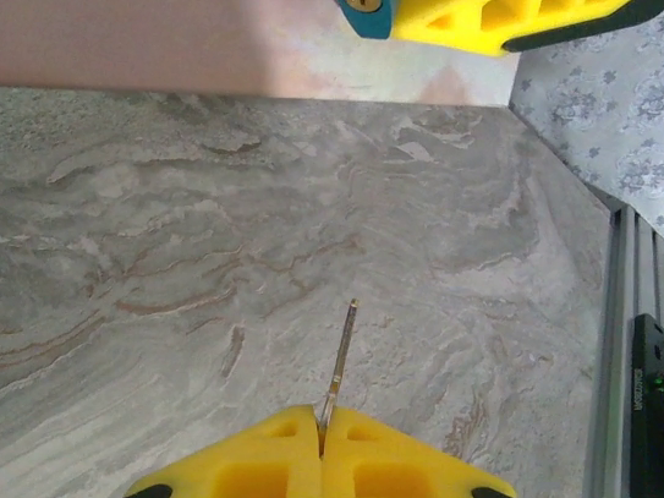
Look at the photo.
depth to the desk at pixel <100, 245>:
0.190 meters.
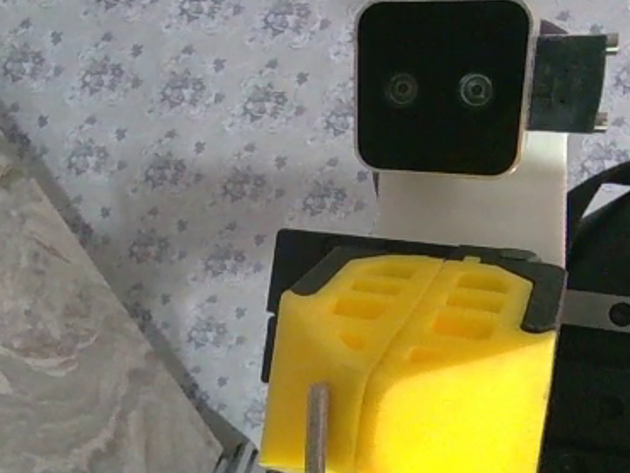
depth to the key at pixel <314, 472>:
0.087 meters.
